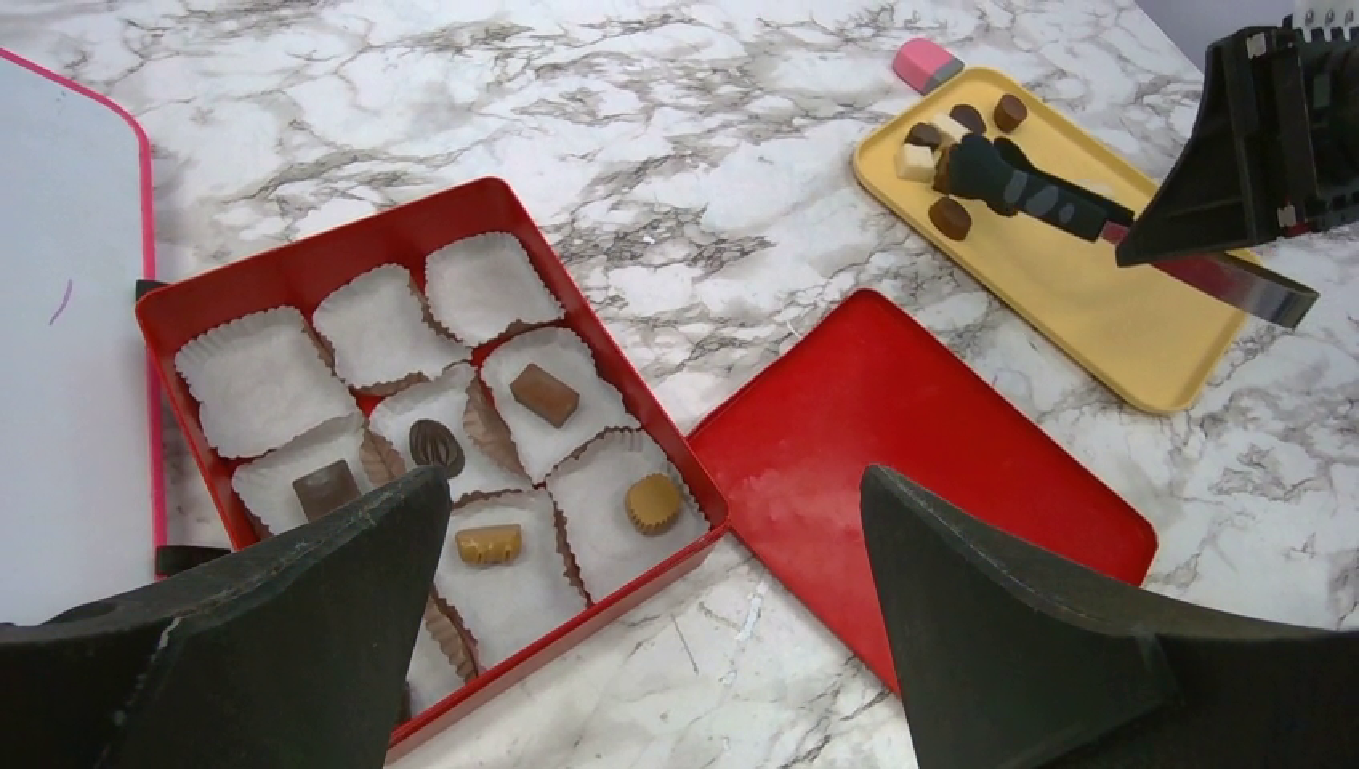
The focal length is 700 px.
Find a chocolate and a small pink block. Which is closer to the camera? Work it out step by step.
Chocolate: pixel (545, 396), depth ≈ 39.2 cm
Small pink block: pixel (927, 64), depth ≈ 60.3 cm
Compare the depths: 39.2 < 60.3
Answer: chocolate
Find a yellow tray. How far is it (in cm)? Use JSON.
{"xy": [1148, 332], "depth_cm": 52.1}
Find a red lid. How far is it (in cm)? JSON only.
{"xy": [871, 399], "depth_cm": 44.9}
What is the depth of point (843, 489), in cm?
41.6
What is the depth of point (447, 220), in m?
0.412
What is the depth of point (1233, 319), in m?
0.537
